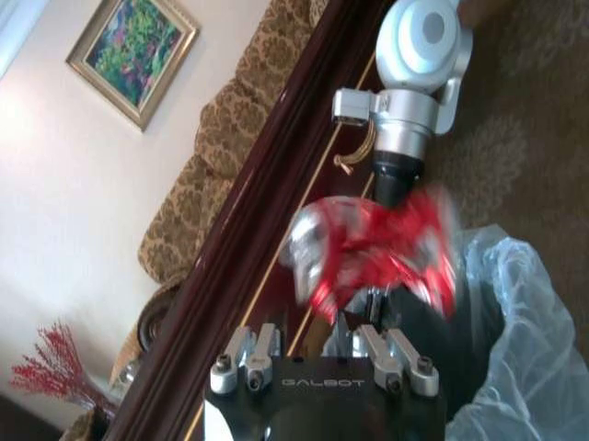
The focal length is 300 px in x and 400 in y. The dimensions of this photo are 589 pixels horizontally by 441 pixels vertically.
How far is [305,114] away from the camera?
51.2 cm

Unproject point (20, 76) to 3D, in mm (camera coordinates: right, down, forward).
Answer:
(-1970, -789, 2129)

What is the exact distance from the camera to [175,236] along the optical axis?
6.932 ft

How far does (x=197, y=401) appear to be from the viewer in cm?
47.9

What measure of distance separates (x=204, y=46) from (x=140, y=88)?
0.544m

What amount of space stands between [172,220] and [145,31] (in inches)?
43.52

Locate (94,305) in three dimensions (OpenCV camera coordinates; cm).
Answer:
(-154.9, 46.3, 227.0)

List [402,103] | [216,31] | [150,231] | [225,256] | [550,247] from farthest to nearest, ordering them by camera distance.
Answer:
[216,31]
[150,231]
[550,247]
[225,256]
[402,103]

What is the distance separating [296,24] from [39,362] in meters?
2.610

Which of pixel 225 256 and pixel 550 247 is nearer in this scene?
pixel 225 256

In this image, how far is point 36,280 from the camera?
219.5cm

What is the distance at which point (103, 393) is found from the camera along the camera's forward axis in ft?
7.294

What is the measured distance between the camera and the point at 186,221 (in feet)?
6.958

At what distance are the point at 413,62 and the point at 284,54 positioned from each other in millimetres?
2048

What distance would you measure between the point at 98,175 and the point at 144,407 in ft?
7.387

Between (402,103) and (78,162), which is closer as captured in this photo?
(402,103)

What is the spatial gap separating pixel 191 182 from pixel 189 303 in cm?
183.2

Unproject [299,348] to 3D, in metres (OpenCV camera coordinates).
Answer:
(0.003, 0.162, 0.520)

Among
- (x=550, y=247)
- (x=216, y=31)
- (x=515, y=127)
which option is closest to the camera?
(x=550, y=247)

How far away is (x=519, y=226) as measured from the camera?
0.611 meters

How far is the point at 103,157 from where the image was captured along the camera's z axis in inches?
88.10

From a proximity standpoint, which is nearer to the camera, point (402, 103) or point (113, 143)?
point (402, 103)

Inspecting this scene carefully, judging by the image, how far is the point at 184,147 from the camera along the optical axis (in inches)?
91.80
